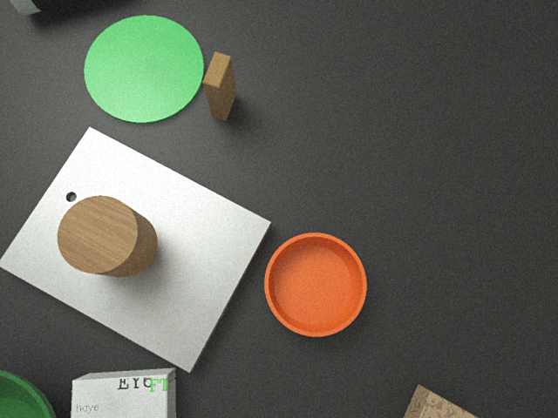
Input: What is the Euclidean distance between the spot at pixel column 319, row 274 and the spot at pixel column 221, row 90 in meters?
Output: 0.16
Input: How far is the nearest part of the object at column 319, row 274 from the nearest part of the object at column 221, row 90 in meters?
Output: 0.12
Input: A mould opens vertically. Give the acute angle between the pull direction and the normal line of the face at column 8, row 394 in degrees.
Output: 35
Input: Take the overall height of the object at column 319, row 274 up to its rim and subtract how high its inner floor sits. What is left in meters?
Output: 0.02
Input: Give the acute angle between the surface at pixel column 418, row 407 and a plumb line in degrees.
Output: 1
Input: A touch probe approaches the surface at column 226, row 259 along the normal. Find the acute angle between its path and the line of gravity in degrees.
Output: 0
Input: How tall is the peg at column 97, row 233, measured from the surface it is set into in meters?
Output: 0.05
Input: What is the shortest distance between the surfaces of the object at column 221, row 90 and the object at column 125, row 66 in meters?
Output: 0.02
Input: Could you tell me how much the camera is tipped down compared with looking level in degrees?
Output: 78
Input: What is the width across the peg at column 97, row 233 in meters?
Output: 0.05
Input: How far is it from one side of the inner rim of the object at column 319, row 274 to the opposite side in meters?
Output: 0.07
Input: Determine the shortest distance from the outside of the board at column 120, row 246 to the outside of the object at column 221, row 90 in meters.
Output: 0.06
